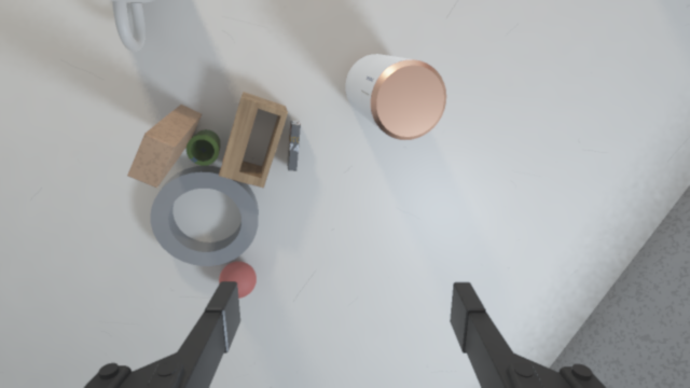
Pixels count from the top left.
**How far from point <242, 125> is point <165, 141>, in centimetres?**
11 cm

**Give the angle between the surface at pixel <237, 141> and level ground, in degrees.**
0°

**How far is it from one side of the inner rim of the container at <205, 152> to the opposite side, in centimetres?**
2 cm

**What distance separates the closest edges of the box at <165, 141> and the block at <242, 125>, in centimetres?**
3 cm

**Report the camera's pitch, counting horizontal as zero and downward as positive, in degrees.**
67°

